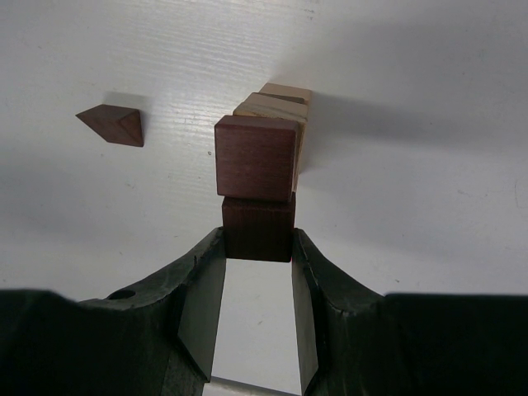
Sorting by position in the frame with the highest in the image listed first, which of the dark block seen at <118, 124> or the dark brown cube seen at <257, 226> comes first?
the dark block

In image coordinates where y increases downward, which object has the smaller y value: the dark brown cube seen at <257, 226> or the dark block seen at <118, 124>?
the dark block

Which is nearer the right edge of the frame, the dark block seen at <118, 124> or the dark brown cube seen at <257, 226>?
the dark brown cube

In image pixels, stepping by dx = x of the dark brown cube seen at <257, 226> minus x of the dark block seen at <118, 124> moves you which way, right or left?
right

